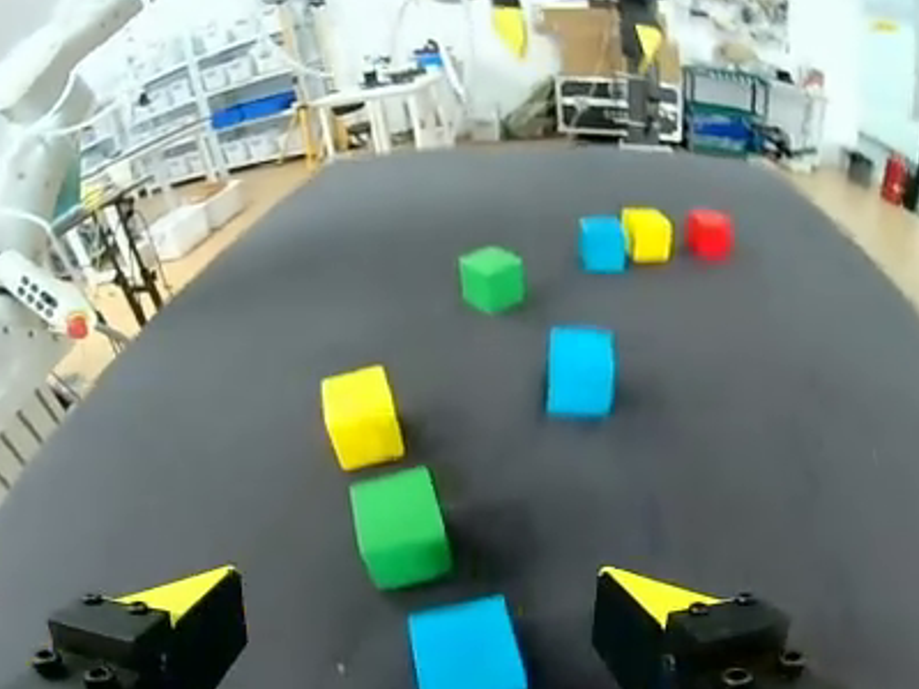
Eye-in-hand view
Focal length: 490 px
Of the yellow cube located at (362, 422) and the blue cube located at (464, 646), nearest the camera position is the blue cube.
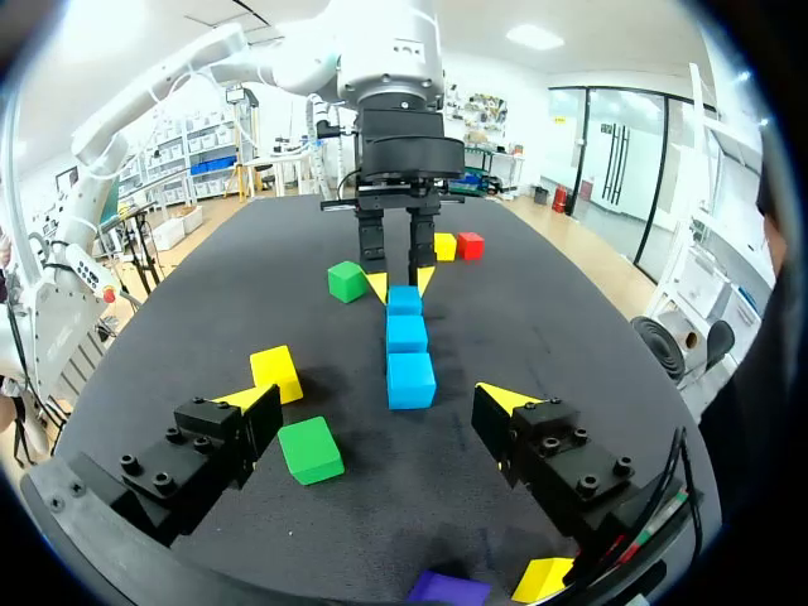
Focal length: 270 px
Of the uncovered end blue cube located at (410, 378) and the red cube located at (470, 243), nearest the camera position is the uncovered end blue cube.
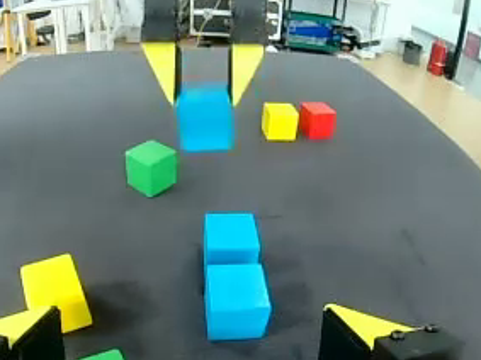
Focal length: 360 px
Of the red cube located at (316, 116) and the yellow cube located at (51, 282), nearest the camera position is the yellow cube.
